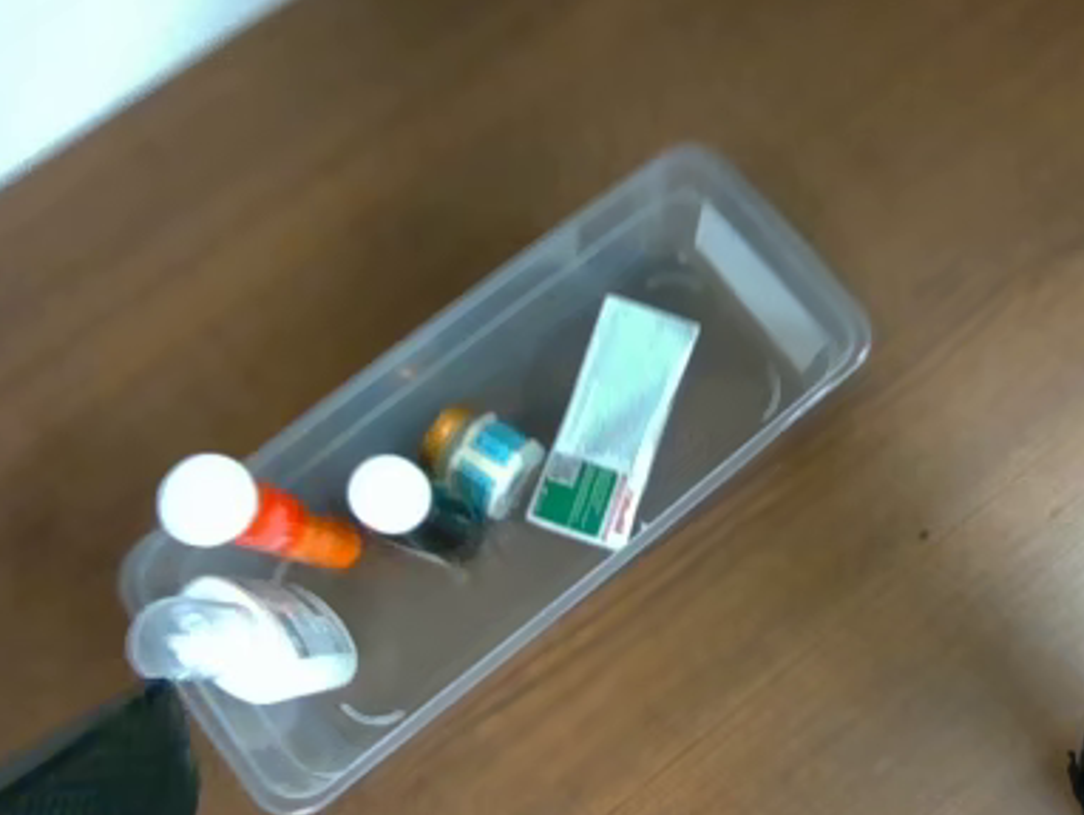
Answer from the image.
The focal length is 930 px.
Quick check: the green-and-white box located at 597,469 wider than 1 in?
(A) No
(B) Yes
(B) Yes
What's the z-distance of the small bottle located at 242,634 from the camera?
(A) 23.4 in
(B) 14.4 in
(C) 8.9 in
(B) 14.4 in
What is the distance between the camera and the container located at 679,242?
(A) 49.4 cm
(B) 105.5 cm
(A) 49.4 cm
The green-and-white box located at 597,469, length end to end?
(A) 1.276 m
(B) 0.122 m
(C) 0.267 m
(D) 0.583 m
(B) 0.122 m
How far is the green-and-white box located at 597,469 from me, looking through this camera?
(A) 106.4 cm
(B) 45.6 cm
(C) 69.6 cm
(B) 45.6 cm
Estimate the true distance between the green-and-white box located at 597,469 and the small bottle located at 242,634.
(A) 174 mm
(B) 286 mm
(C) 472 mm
(A) 174 mm
